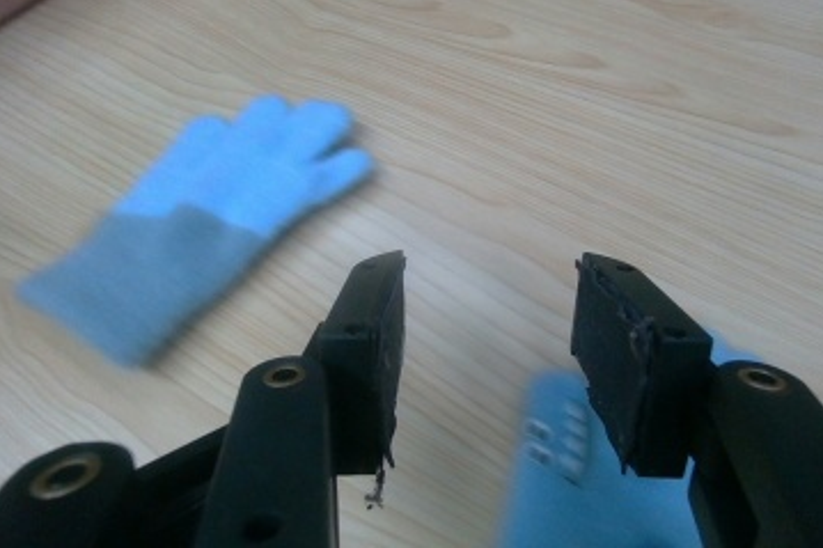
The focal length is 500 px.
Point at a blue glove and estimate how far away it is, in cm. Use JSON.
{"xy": [248, 170], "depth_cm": 19.6}
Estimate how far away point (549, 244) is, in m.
0.187
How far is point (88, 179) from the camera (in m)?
0.214
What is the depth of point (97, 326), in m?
0.164
